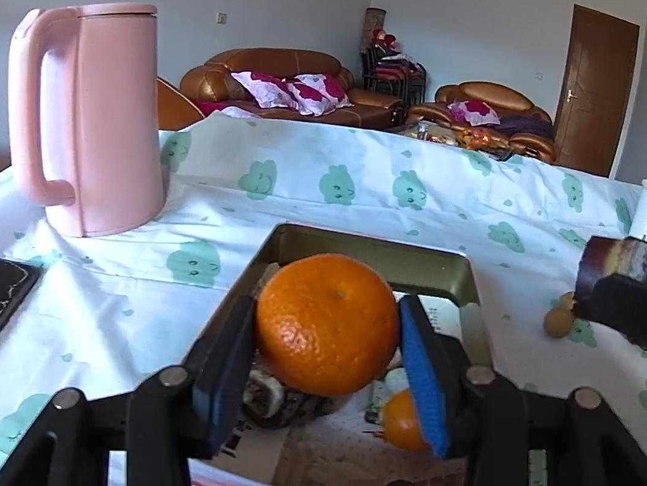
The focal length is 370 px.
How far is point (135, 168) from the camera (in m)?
0.324
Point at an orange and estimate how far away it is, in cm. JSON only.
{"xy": [325, 311], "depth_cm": 10.2}
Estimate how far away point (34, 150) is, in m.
0.217
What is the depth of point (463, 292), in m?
0.261
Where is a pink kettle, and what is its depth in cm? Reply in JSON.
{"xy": [82, 66], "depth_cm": 24.7}
